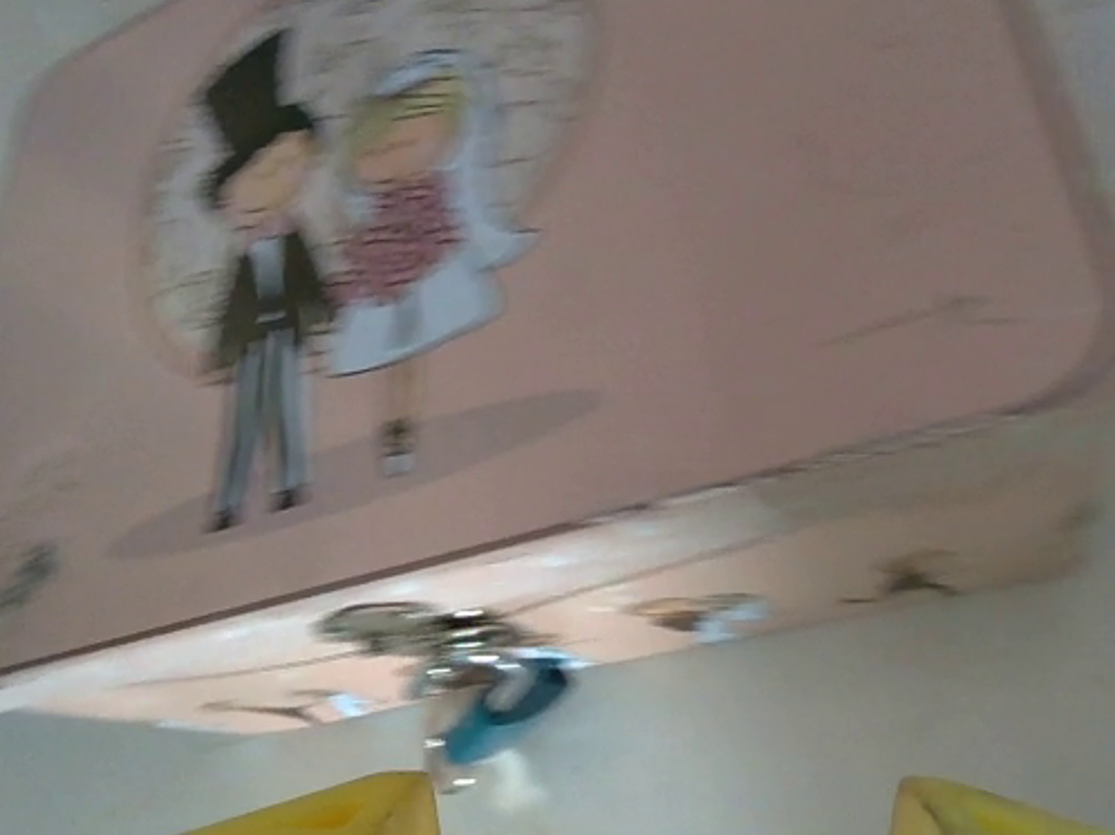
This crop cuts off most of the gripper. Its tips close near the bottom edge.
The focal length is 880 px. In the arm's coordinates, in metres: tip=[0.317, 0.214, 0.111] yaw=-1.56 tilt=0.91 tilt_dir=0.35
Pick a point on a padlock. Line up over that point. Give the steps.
Padlock: pixel (489, 701)
Going straight down, the gripper lands at: (848, 832)
Error right in the image ≈ -0.073 m
Error up in the image ≈ 0.026 m
Image right, in the arm's axes = (cos(yaw), sin(yaw)) = (cos(-1.56), sin(-1.56)) = (0.011, -1.000)
Image up, in the arm's axes = (-sin(yaw), cos(yaw)) = (1.000, 0.011)
Move = error right · image right + error up · image up = -0.073 · (0.011, -1.000) + 0.026 · (1.000, 0.011) = (0.025, 0.073) m
Target = tip + move = (0.317, 0.214) + (0.025, 0.073) = (0.342, 0.287) m
Length of the move = √(0.025² + 0.073²) = 0.077 m
Lined up already (within 0.02 m)? 0.077 ≥ 0.02, so no
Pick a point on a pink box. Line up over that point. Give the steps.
Pink box: pixel (679, 256)
Going straight down, the gripper lands at: (848, 832)
Error right in the image ≈ -0.002 m
Error up in the image ≈ 0.080 m
Image right, in the arm's axes = (cos(yaw), sin(yaw)) = (cos(-1.56), sin(-1.56)) = (0.011, -1.000)
Image up, in the arm's axes = (-sin(yaw), cos(yaw)) = (1.000, 0.011)
Move = error right · image right + error up · image up = -0.002 · (0.011, -1.000) + 0.080 · (1.000, 0.011) = (0.080, 0.003) m
Target = tip + move = (0.317, 0.214) + (0.080, 0.003) = (0.397, 0.217) m
Length of the move = √(0.080² + 0.003²) = 0.080 m
Lined up already (within 0.02 m)? 0.080 ≥ 0.02, so no
